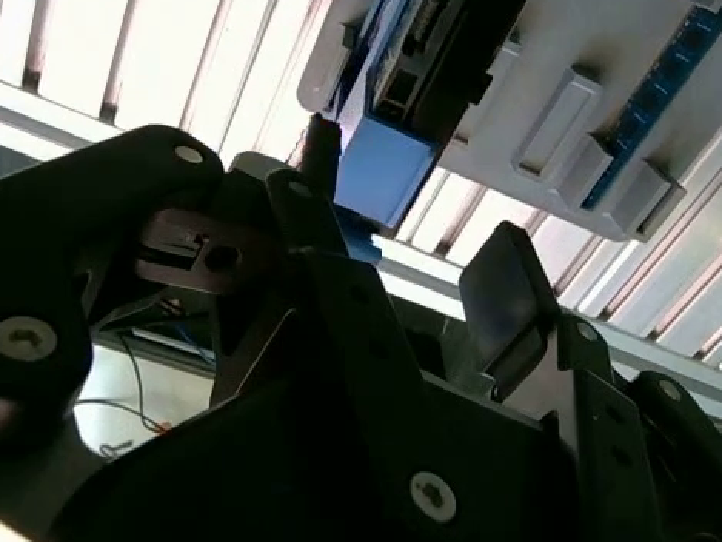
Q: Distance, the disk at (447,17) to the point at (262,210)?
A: 7.1 centimetres
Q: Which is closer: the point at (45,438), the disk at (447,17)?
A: The point at (45,438)
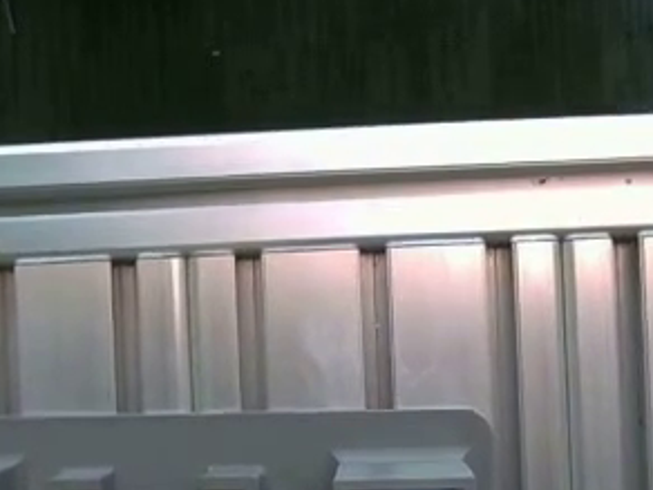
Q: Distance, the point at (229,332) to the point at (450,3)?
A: 92.9 centimetres
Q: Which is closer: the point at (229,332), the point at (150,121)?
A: The point at (229,332)
